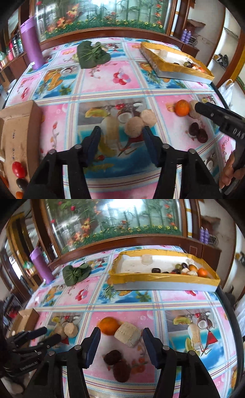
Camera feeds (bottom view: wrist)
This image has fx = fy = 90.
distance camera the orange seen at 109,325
About 144 millimeters from the camera.

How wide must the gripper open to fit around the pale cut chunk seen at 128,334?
Something like 35 millimeters.

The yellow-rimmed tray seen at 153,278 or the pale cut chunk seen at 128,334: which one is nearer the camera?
Closer: the pale cut chunk

